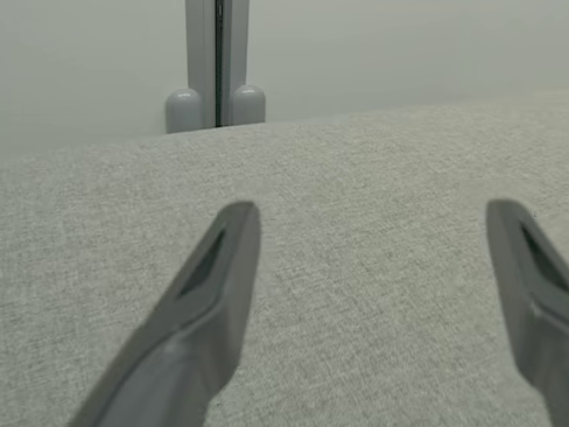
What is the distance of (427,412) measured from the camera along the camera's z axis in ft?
0.53

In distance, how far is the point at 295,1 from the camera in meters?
0.60

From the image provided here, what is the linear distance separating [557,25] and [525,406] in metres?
0.74

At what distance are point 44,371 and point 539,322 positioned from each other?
144mm

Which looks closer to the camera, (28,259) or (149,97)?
(28,259)

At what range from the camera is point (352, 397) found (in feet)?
0.55

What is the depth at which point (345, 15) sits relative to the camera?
0.63 m

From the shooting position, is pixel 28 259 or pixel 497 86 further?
pixel 497 86

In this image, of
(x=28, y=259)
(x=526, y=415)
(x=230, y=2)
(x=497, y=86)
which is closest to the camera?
(x=526, y=415)

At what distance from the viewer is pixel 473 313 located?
0.632 feet

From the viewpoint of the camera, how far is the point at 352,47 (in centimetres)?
66.0

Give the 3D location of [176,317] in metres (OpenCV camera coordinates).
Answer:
(-0.014, 0.014, 0.082)

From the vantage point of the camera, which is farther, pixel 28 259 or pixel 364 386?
pixel 28 259

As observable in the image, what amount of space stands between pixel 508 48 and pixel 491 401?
0.69 meters

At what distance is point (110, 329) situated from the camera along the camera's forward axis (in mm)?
187

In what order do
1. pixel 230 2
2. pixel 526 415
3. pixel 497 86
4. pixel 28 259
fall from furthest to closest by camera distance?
1. pixel 497 86
2. pixel 230 2
3. pixel 28 259
4. pixel 526 415

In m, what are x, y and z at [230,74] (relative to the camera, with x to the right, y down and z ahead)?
(-0.056, -0.152, 0.633)

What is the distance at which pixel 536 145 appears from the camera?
0.32 meters

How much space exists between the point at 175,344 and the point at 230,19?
0.56 m

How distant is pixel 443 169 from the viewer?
28.0 centimetres

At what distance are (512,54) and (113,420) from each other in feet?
2.62

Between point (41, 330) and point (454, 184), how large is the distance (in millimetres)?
180

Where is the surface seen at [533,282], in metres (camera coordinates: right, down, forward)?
(0.036, 0.010, 0.079)
